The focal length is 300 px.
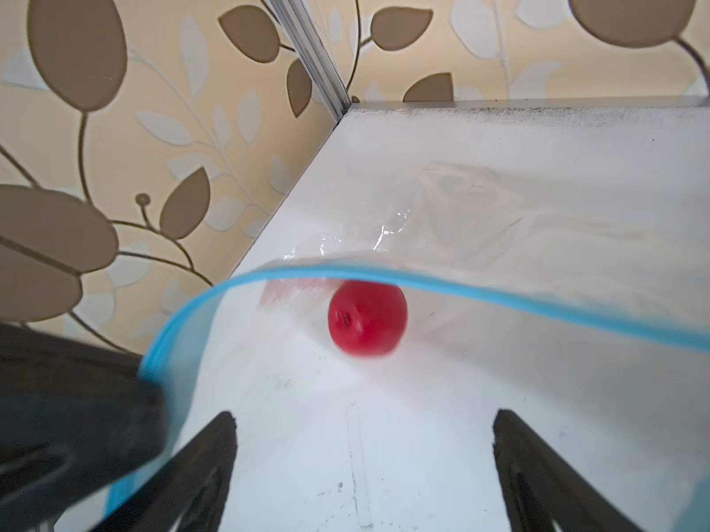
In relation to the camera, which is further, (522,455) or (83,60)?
(83,60)

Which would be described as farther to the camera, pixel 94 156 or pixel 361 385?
pixel 94 156

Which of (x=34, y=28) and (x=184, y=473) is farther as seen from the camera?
(x=34, y=28)

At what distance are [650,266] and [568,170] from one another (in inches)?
4.55

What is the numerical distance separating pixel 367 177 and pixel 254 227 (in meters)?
0.246

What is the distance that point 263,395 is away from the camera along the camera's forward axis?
13.38 inches

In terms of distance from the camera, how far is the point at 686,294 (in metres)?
0.210

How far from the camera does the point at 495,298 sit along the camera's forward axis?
27.0 centimetres

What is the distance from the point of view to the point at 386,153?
0.441m

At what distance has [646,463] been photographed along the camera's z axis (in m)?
0.184

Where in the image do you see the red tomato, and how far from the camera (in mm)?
(368,317), 218 mm

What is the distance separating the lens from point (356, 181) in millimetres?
442

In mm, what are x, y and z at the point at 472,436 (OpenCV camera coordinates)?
(91, 123, 233)

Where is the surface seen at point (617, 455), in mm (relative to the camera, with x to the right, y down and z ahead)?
(170, 115, 191)

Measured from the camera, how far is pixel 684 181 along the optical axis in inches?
9.60

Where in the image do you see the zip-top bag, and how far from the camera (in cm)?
(481, 207), 32.4 cm

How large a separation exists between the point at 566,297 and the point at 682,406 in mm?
90

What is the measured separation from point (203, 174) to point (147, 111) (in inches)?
3.88

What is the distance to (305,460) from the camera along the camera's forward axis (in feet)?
0.932
